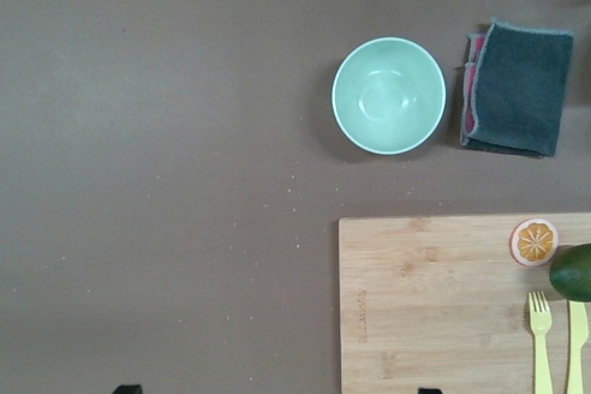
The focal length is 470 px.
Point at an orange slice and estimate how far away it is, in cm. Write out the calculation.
Position in the image: (536, 240)
Edges: (509, 242), (557, 242)
Size in the image = 557 - 509 = 48 px
Physical size ~ 5.7 cm
Depth = focal length * physical size / size in the image = 470 * 5.7 / 48 = 55.8 cm
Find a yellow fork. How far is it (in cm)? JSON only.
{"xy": [541, 348], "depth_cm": 57.1}
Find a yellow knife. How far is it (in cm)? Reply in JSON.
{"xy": [578, 356], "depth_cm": 57.3}
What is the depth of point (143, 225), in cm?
56.3
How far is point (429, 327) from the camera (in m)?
0.57
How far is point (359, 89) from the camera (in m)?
0.52
